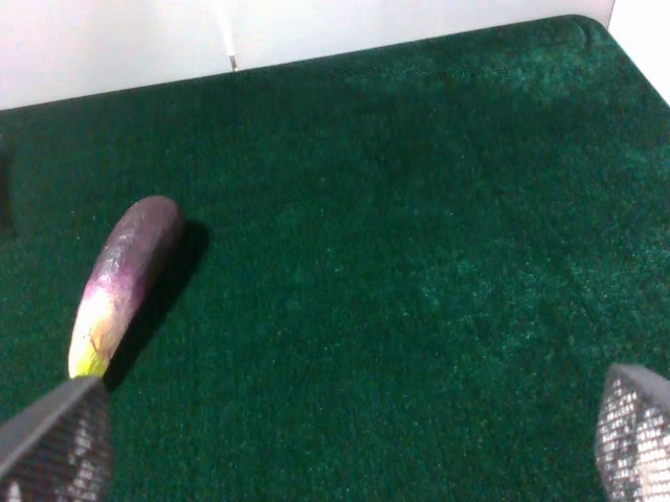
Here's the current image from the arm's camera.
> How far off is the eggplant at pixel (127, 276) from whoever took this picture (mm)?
roughly 440 mm
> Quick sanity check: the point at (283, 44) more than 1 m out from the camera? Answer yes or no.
no
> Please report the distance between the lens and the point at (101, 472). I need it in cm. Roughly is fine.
roughly 10 cm
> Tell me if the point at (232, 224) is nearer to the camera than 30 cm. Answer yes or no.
no
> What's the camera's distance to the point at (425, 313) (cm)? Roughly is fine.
roughly 44 cm
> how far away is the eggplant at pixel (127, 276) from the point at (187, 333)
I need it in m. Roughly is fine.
roughly 0.06 m
